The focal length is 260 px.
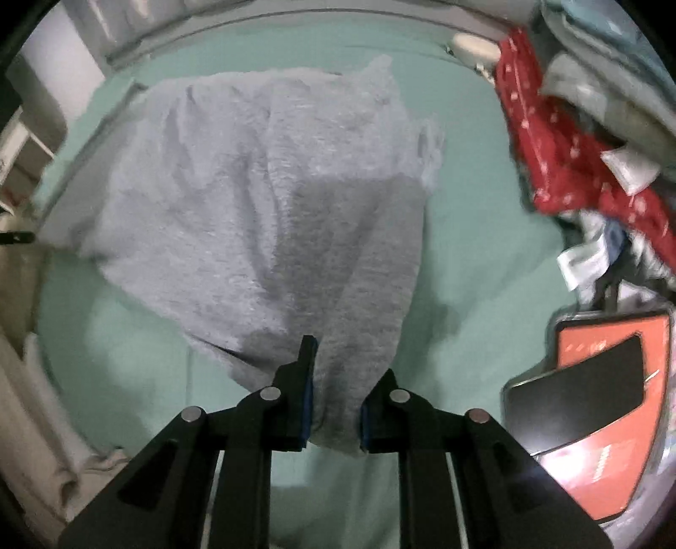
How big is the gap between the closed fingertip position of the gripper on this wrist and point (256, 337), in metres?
0.056

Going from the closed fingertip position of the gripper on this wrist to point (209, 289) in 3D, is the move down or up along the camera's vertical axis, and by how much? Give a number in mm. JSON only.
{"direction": "up", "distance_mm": 31}

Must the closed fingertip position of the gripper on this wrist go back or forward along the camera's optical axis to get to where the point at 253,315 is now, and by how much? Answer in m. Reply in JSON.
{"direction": "forward", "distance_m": 0.030}

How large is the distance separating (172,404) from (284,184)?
20.3 cm

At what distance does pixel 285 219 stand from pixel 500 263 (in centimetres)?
16.9

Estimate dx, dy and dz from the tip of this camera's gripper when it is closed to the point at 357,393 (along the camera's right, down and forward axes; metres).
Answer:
(0.007, 0.000, -0.050)

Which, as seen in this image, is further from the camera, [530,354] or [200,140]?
[200,140]

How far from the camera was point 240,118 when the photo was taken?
19.1 cm

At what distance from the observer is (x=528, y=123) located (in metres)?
0.189

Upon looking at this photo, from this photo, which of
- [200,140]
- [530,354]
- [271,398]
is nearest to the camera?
[271,398]

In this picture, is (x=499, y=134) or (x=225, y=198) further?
(x=499, y=134)

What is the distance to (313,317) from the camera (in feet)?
0.517

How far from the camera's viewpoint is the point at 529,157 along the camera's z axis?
0.598 ft

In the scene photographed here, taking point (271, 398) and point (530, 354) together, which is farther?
point (530, 354)

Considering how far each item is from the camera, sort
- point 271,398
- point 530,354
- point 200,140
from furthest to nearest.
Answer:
point 200,140, point 530,354, point 271,398

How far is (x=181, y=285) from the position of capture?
161 millimetres

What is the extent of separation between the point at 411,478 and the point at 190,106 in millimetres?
335

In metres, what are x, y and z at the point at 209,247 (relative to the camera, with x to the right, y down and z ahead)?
(-0.088, -0.024, 0.167)

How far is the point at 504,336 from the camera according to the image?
162mm

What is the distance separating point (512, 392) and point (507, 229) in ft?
0.442

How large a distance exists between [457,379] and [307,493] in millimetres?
144

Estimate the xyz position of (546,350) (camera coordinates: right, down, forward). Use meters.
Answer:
(0.176, 0.057, 0.154)

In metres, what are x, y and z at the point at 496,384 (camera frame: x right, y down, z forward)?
(0.121, 0.077, 0.153)

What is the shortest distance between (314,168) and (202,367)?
0.578ft

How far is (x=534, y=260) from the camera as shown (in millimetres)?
174

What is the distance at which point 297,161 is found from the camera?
0.180 m

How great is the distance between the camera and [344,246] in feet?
0.548
